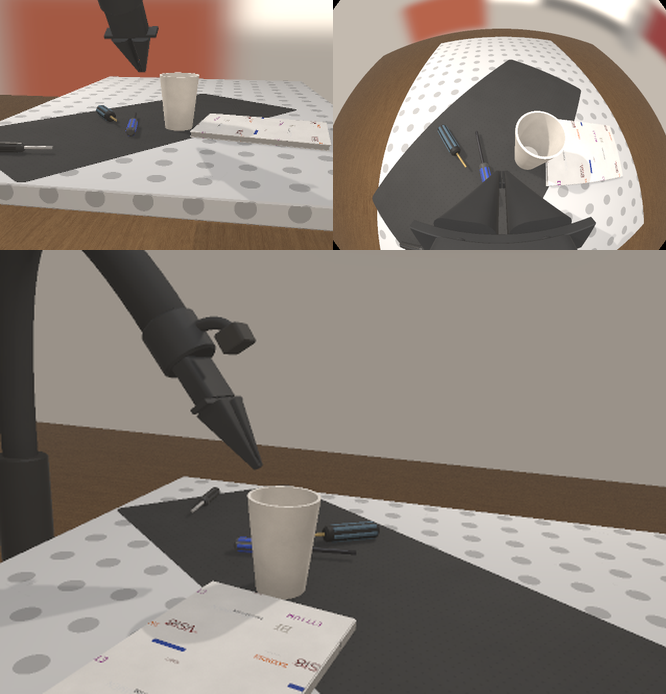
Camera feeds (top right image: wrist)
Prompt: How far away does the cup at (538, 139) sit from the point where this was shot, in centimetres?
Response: Approx. 22.5 centimetres

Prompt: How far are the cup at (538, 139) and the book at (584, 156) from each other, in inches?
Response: Approx. 5.0 inches

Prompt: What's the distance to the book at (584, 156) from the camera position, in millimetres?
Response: Approx. 230 millimetres

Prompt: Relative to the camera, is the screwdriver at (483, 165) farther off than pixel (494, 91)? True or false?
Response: False

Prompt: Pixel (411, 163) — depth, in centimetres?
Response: Approx. 22.6 centimetres

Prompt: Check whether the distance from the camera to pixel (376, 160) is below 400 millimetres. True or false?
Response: False

